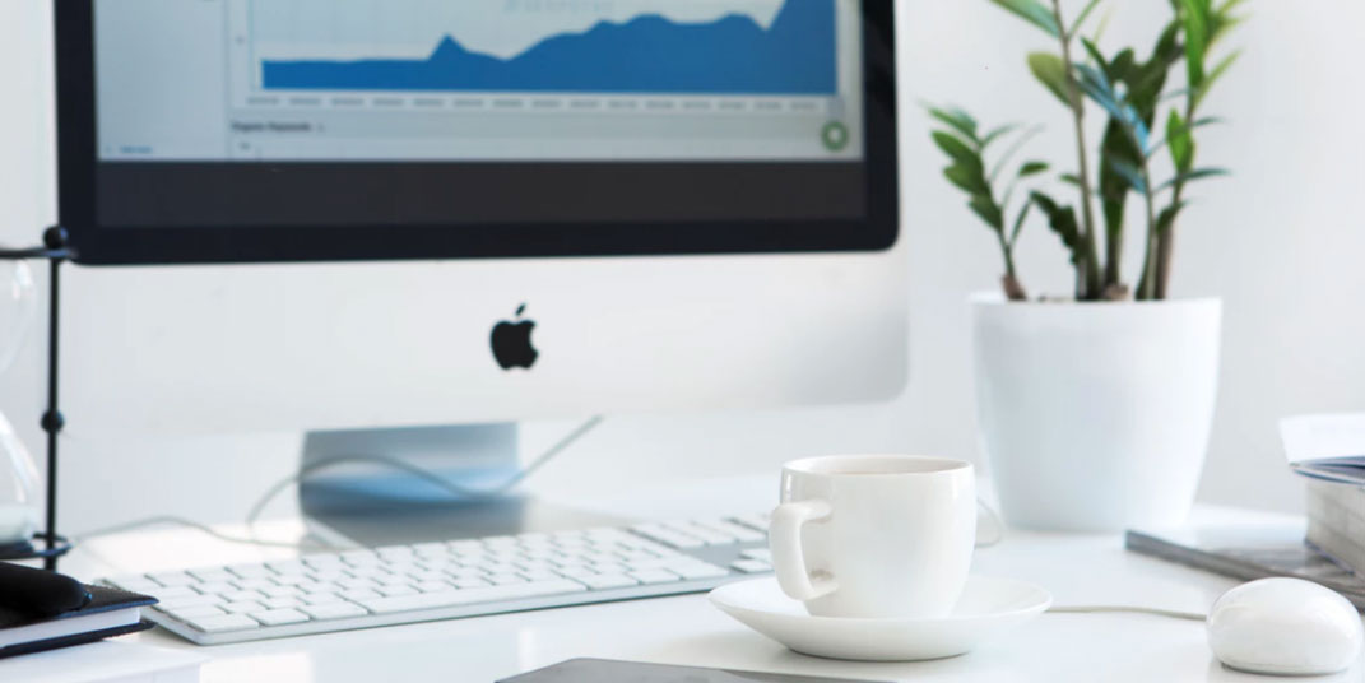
As for the white ceramic planter near x=1095, y=407 and the white keyboard near x=454, y=581, the farther away is the white ceramic planter.
The monitor stand near x=417, y=497 sits 1.50 m from the camera.
The depth of the keyboard key near x=469, y=595 is 1.09 m.
